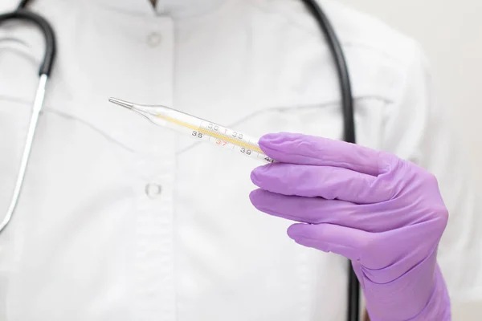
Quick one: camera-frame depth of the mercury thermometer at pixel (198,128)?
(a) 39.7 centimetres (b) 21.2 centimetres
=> (a) 39.7 centimetres
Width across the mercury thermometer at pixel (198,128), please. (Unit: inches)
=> 0.4 inches
